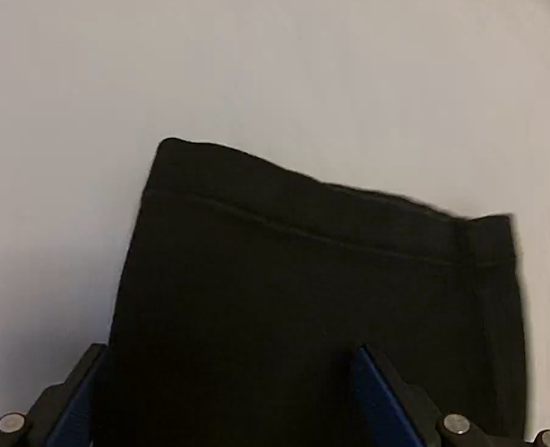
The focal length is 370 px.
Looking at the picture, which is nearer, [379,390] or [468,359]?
[379,390]

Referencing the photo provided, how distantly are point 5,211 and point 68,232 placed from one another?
2.5cm

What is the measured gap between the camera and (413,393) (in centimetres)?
8.5

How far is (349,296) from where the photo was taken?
127 millimetres

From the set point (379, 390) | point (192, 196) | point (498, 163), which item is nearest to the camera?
point (379, 390)

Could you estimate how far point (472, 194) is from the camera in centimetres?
15.2

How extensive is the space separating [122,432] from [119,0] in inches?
7.15

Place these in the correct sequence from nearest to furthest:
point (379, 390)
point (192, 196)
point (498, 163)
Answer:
1. point (379, 390)
2. point (192, 196)
3. point (498, 163)

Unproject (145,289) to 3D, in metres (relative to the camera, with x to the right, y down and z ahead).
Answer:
(-0.040, 0.020, 0.110)

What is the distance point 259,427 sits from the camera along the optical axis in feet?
0.344

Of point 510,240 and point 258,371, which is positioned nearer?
point 258,371

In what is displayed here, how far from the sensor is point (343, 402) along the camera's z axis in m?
0.113

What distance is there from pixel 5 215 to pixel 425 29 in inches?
9.45

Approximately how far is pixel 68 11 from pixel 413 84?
0.170 m

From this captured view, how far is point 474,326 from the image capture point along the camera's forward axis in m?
0.135

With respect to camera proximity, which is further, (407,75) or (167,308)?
(407,75)

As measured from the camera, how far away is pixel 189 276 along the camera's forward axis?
11.5 cm

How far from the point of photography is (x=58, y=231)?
10.3 cm

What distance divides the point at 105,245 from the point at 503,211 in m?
0.170

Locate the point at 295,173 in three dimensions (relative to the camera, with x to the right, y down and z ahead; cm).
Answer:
(0.8, -1.8, 13.3)

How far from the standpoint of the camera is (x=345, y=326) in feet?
0.402

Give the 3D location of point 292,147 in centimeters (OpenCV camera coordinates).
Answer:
(0.7, -2.8, 13.6)

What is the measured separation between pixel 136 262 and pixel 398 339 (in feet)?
0.313
